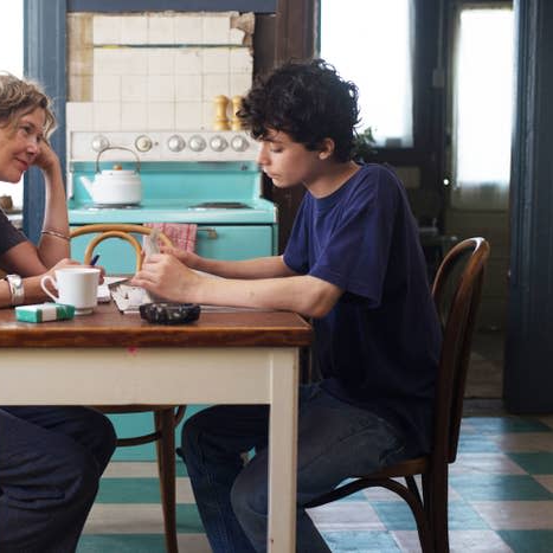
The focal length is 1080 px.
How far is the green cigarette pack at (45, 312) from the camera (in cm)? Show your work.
Opposite edges: (14, 315), (75, 309)
Physical size ≈ 10.6 cm
Size in pixels = sqrt((75 - 14)^2 + (315 - 309)^2) = 61 px
Depth = focal length * physical size / size in pixels = 1080 * 10.6 / 61 = 187.7 cm
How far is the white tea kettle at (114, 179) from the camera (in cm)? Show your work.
Opposite edges: (114, 145), (114, 206)
Physical size ≈ 24.3 cm
Size in pixels = 206 - 145 = 61 px
Depth = focal length * physical size / size in pixels = 1080 * 24.3 / 61 = 430.2 cm
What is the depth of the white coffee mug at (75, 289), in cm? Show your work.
Opposite edges: (42, 286), (99, 286)
Physical size ≈ 10.4 cm
Size in pixels = 99 - 42 = 57 px
Depth = focal length * physical size / size in pixels = 1080 * 10.4 / 57 = 197.1 cm
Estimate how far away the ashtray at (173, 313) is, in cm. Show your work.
Opposite edges: (139, 313), (200, 313)
Physical size ≈ 10.6 cm
Size in pixels = 200 - 139 = 61 px
Depth = focal length * physical size / size in pixels = 1080 * 10.6 / 61 = 187.7 cm
